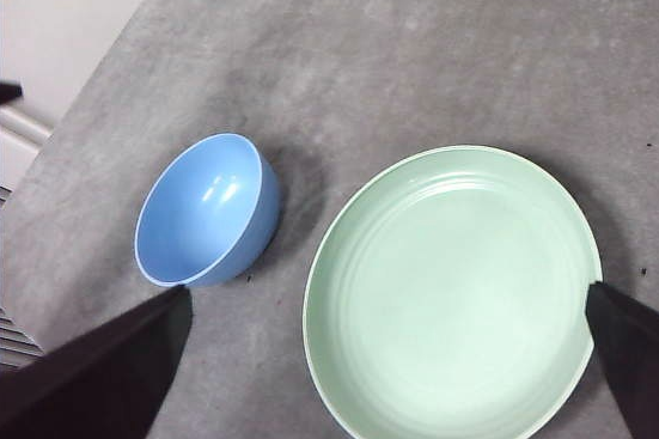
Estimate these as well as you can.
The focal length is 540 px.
How far forward is the bowl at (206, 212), measured from the fingertips along where the gripper points?
352 millimetres
Say whether the plate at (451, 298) is less than 400 millimetres from the pincer tips. Answer yes or no.
Yes
In which lateral direction, left or right, does the bowl sit relative to the gripper?
Left
